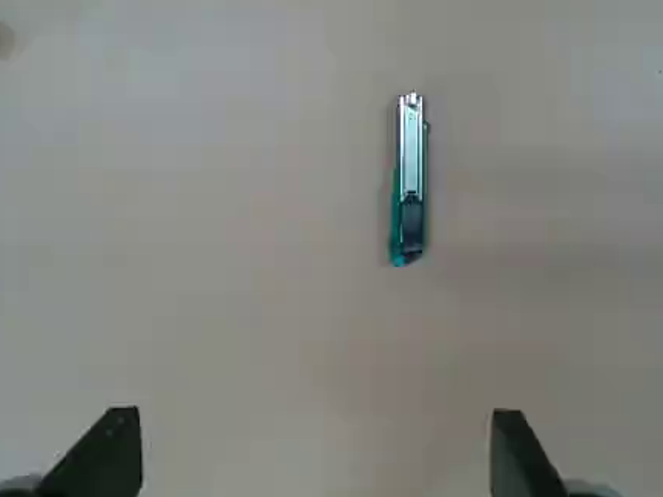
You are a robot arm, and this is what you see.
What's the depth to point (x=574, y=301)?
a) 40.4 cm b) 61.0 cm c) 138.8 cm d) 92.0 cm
b) 61.0 cm
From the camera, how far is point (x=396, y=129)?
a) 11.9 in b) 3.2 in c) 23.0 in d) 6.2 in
c) 23.0 in
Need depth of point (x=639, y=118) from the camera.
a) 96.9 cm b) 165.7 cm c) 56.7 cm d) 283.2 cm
c) 56.7 cm
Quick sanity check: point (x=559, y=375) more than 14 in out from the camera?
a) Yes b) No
a) Yes
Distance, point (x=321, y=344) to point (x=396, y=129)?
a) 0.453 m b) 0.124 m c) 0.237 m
c) 0.237 m
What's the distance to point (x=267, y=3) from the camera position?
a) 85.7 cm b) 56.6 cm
b) 56.6 cm
